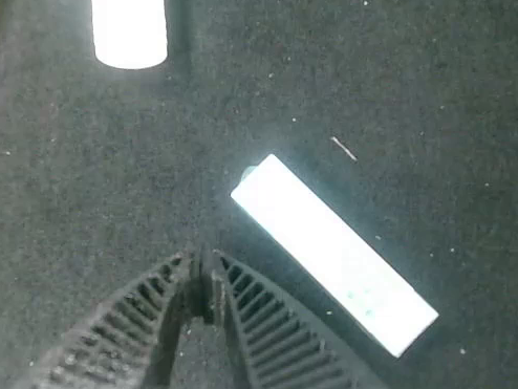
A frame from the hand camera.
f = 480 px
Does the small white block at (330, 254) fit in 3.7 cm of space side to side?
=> Yes
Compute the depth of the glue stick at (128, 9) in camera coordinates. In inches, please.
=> About 5.3 in
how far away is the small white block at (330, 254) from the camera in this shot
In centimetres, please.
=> About 12.4 cm
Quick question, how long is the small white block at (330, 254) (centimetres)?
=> About 6.0 cm
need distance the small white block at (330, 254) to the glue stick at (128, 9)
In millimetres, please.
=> About 87 mm
